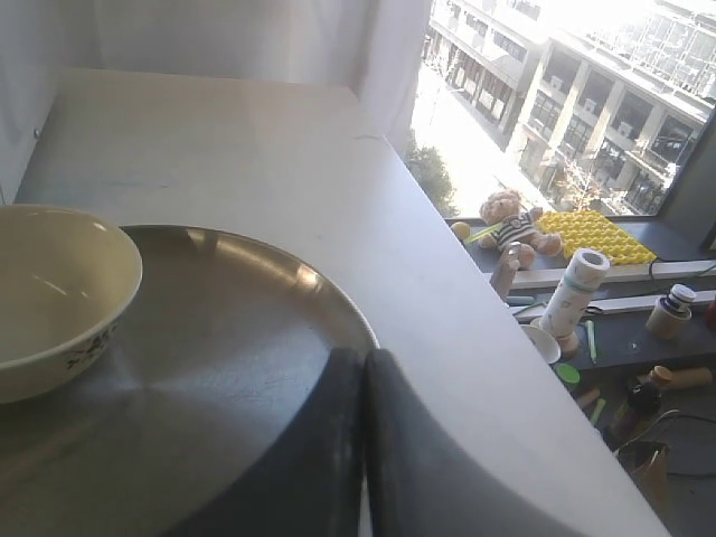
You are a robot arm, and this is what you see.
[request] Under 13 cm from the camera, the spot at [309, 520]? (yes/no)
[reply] yes
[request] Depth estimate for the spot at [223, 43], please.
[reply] 73.5 cm
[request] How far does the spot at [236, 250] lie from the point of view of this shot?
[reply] 38.8 cm
